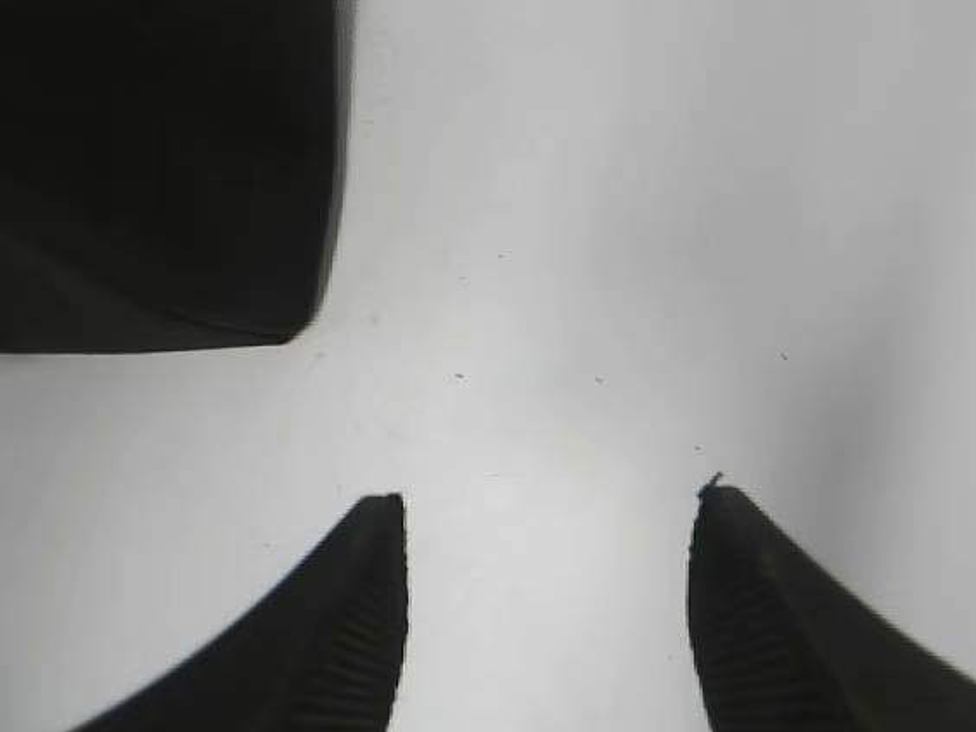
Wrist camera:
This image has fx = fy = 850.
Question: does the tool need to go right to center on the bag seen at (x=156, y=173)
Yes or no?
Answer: no

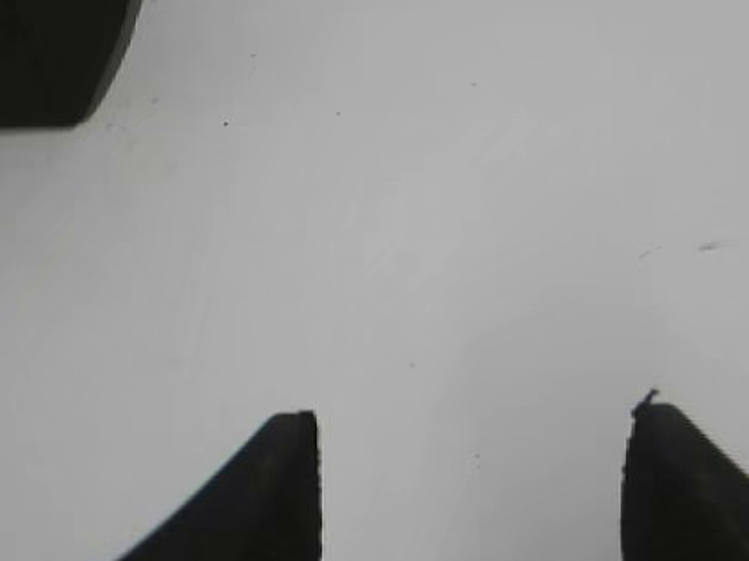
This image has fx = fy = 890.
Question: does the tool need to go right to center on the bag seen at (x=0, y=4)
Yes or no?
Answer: no

